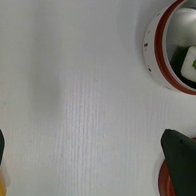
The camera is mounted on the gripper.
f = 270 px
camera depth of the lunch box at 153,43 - 309 mm.
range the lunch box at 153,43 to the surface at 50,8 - 124 mm.
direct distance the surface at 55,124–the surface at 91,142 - 51 mm.
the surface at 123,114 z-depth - 346 mm.
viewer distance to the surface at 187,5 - 329 mm.
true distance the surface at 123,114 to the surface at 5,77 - 149 mm.
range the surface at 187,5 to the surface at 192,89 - 104 mm.
